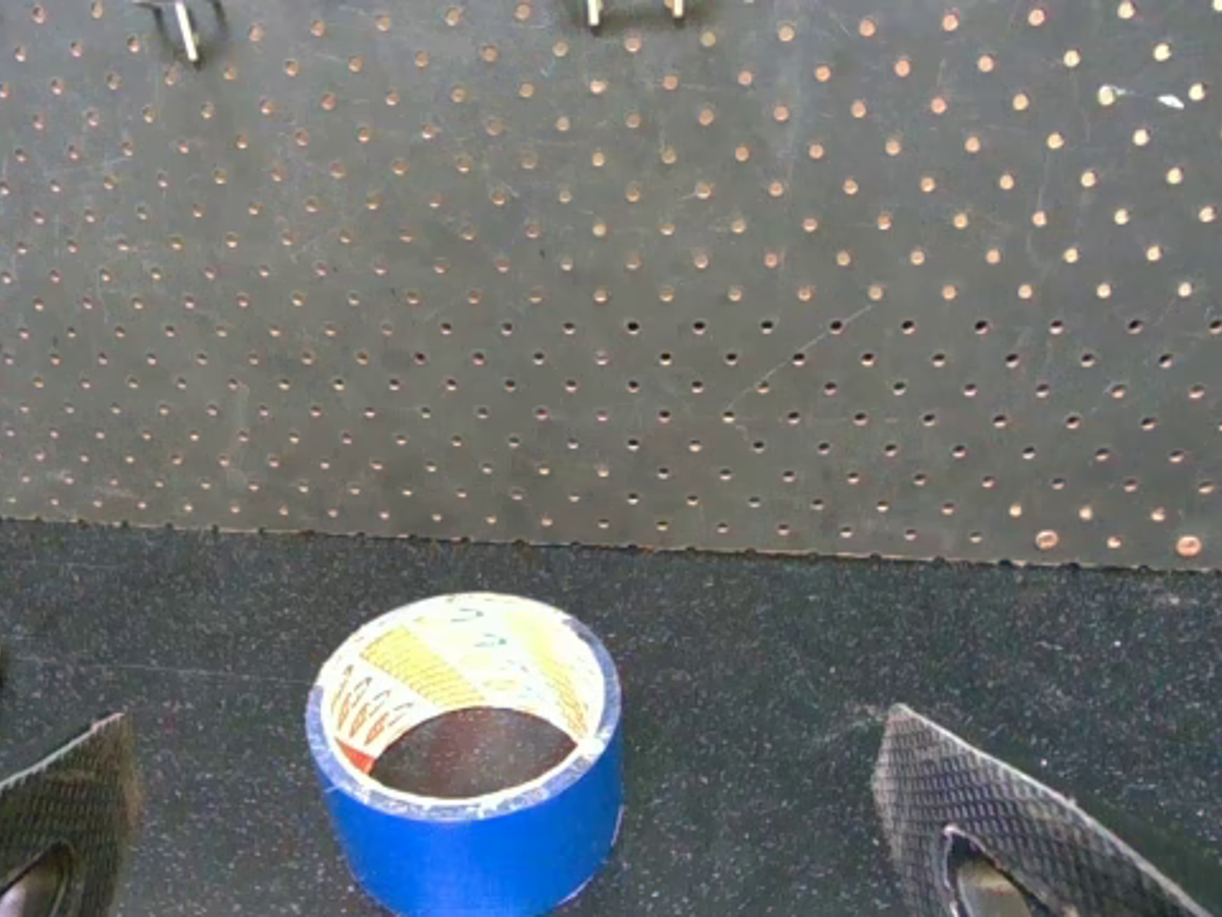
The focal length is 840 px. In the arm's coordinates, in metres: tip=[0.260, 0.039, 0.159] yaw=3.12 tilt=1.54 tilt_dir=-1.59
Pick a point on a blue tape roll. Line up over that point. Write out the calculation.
Blue tape roll: at (464, 747)
Spot straight below the gripper: below the image
Offset right in the image ≈ -0.029 m
Offset up in the image ≈ 0.129 m
Image right, in the arm's axes = (cos(yaw), sin(yaw)) = (cos(3.12), sin(3.12)) = (-1.000, 0.022)
Image up, in the arm's axes = (-sin(yaw), cos(yaw)) = (-0.022, -1.000)
Move = offset right × image right + offset up × image up = -0.029 × (-1.000, 0.022) + 0.129 × (-0.022, -1.000) = (0.026, -0.130) m
New position = tip + move = (0.260, 0.039) + (0.026, -0.130) = (0.286, -0.091) m
Length of the move = √(0.026² + (-0.130)²) = 0.133 m
Lined up before moving (within 0.02 m)? 0.133 ≥ 0.02, so no
